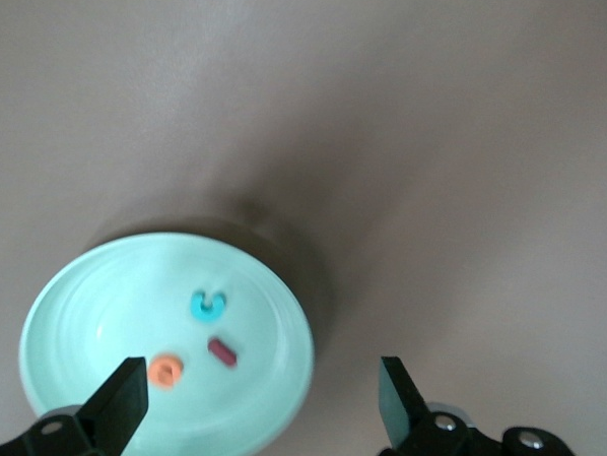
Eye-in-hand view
<question>Need the left-right offset of the green plate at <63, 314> wrt the fingertips. Report lengths in mm. Positive means right.</question>
<answer>-146</answer>
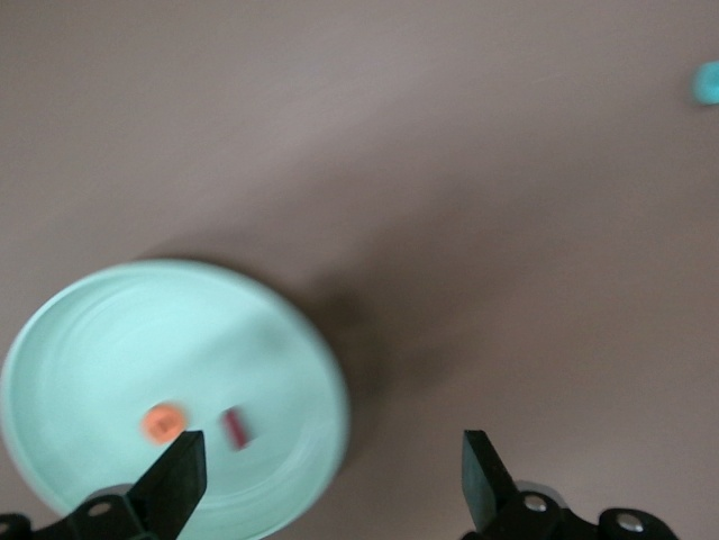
<question>Need the left-right offset of the green plate at <101, 338> wrt the fingertips. Report lengths in mm. Use signs: + is right.</question>
<answer>-148</answer>
